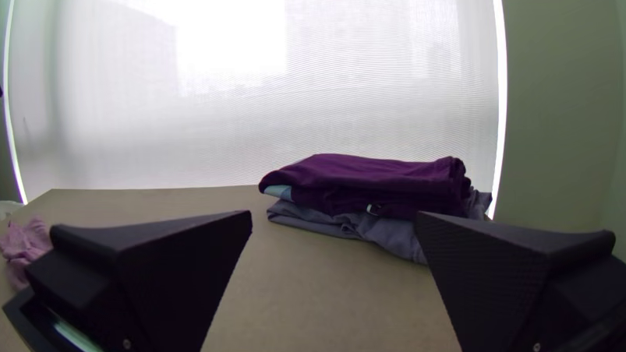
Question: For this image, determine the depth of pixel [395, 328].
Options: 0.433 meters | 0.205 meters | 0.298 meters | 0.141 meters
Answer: 0.205 meters

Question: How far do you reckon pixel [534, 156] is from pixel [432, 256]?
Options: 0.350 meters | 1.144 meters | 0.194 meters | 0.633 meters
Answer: 0.633 meters

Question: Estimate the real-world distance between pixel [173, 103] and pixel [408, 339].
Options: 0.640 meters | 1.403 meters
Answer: 0.640 meters

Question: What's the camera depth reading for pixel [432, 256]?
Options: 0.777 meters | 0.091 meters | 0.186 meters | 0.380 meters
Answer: 0.091 meters

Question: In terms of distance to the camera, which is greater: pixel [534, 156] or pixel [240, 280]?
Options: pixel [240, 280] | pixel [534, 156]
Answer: pixel [534, 156]

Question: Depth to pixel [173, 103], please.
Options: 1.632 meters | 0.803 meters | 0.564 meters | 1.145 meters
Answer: 0.564 meters

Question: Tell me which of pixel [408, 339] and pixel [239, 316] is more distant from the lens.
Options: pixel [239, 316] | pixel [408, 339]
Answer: pixel [239, 316]

